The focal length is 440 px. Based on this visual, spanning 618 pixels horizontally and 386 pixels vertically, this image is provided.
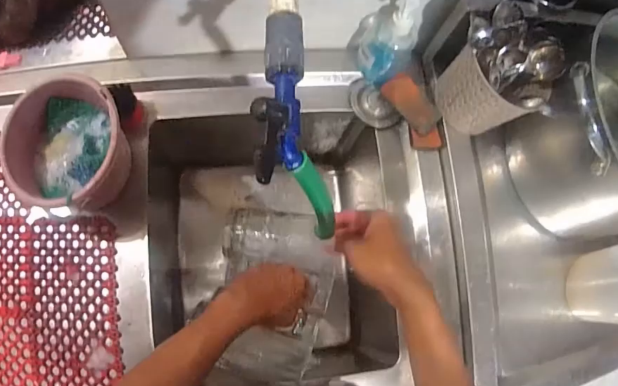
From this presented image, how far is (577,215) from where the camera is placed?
59.6 centimetres

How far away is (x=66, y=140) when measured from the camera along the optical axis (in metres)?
0.54

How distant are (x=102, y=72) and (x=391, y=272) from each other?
0.53 meters

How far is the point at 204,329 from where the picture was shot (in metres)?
0.43

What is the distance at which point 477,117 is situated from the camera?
57.3 cm

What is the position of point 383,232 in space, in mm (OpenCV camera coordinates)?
(78, 42, 456)

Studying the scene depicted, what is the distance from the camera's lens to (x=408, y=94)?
0.63 meters

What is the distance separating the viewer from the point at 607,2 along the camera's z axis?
52.6cm

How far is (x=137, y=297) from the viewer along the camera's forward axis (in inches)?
22.11

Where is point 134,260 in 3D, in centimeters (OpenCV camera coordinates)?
(-24.4, 9.9, 57.1)

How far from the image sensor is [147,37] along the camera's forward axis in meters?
0.58

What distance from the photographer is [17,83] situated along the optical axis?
1.947 feet

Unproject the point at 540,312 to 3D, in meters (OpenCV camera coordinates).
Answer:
(0.377, 0.203, 0.620)
